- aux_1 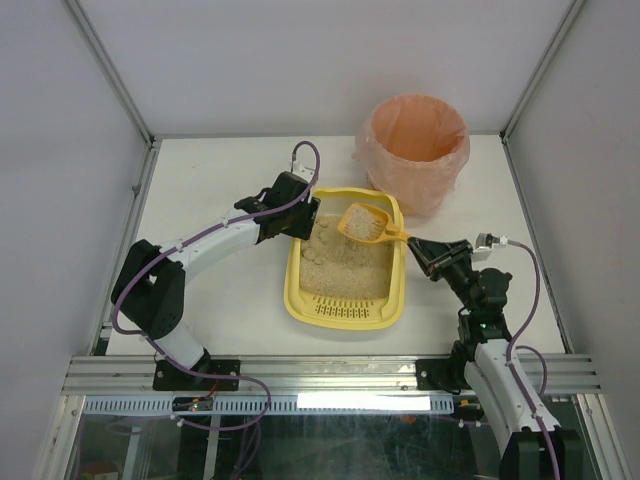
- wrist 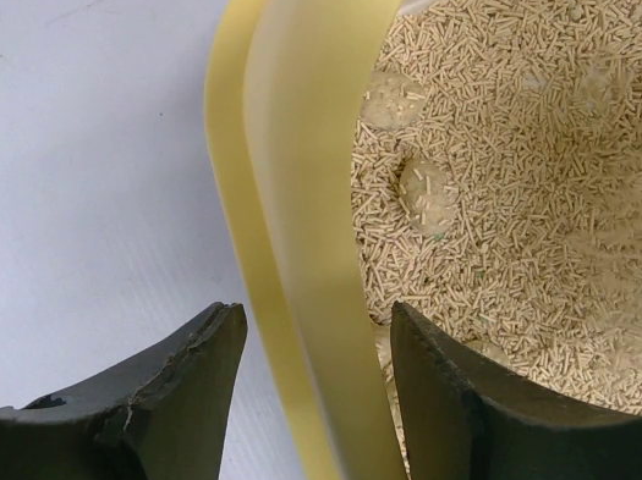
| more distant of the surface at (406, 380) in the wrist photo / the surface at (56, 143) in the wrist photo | the surface at (56, 143) in the wrist photo |
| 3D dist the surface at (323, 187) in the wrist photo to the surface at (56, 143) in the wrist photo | 0.16 m |
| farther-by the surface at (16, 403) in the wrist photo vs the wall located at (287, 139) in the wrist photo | 0.12 m |
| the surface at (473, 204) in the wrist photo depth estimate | 0.21 m |
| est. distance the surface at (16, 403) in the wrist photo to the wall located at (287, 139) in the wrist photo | 0.22 m |
